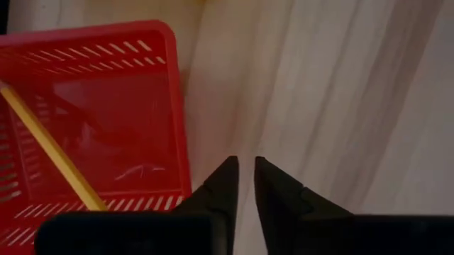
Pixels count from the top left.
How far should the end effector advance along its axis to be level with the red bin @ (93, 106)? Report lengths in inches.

Around 2.2 in to go.

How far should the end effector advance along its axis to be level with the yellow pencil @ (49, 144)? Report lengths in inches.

Around 0.5 in to go.

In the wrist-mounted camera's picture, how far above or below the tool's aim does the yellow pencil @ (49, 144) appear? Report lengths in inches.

That's 0.3 in up, gripper frame.

